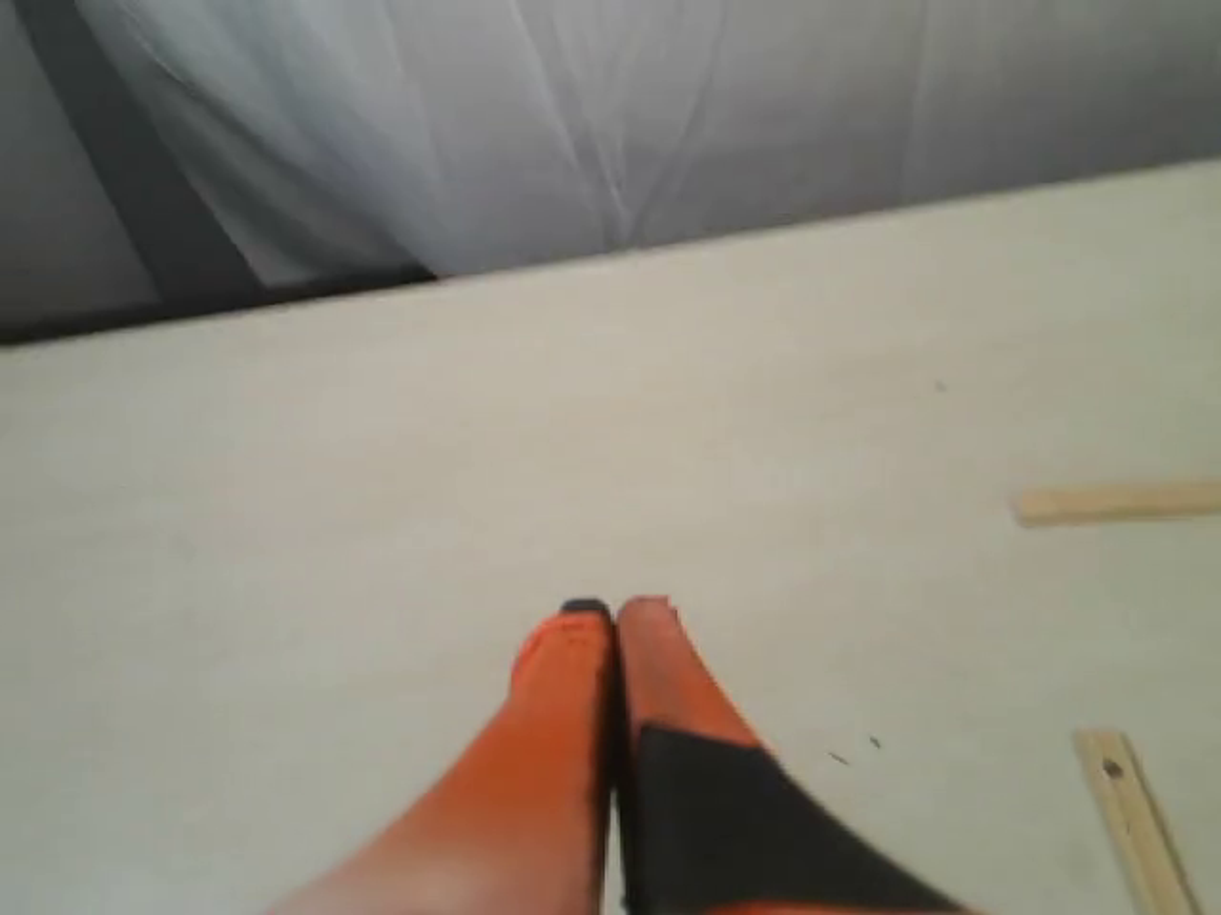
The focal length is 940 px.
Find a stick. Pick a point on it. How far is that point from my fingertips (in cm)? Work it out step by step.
Where the fingertips would meet: at (620, 665), depth ≈ 12.0 cm
Stick: at (1151, 875), depth ≈ 36.0 cm
Forward = object depth − fingertip depth = 36.0 − 12.0 = 24.0 cm
Right of the fingertips ≈ 20.5 cm
Down from the fingertips ≈ 14.3 cm
Distance = √(forward² + right² + down²) = √(24.0² + 20.5² + 14.3²) = 34.7 cm
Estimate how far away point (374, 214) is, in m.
0.857
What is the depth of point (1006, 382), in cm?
56.3
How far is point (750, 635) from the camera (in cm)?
45.1
